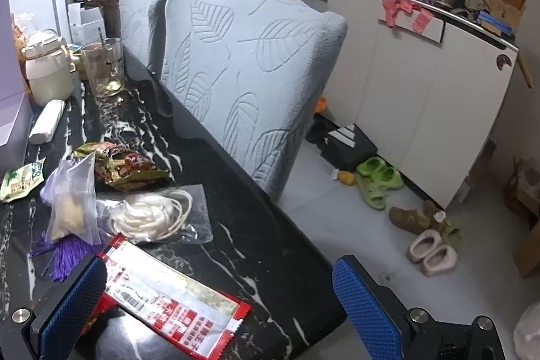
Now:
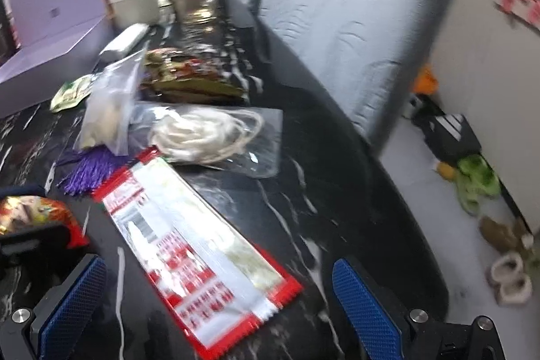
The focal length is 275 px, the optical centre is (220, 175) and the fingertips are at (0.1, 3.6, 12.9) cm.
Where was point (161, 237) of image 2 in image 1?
[151, 299]
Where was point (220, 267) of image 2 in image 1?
[198, 308]
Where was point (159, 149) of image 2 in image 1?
[123, 234]
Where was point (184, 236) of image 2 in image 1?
[167, 294]
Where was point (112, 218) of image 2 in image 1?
[108, 294]
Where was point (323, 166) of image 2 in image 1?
[243, 223]
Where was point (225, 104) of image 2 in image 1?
[159, 187]
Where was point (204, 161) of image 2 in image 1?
[159, 238]
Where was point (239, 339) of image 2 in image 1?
[225, 347]
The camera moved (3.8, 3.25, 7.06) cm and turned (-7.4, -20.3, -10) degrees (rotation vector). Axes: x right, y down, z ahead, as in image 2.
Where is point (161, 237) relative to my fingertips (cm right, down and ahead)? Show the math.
Same point in image 1: (151, 299)
Lens distortion: too large to triangulate
Estimated depth ≈ 14.6 cm
Right of the camera = (x - centre x) × depth / focal length = (161 - 220) × 14.6 / 275 = -3.1 cm
Down from the camera = (y - centre y) × depth / focal length = (237 - 175) × 14.6 / 275 = 3.3 cm
From the fingertips = (right, down, depth) - fingertips = (-3.1, 3.3, 14.6) - (0.1, 3.6, 12.9) = (-3.2, -0.3, 1.7) cm
Between the fingers? no
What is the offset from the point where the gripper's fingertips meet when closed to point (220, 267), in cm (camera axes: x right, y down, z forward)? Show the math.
Same point in image 1: (198, 308)
Lens distortion: too large to triangulate
Estimated depth ≈ 13.0 cm
Right of the camera ≈ 0.0 cm
Down from the camera ≈ 4.5 cm
From the fingertips = (right, down, depth) - fingertips = (0.0, 4.5, 13.0) - (0.1, 3.6, 12.9) = (-0.1, 0.9, 0.1) cm
Between the fingers? yes
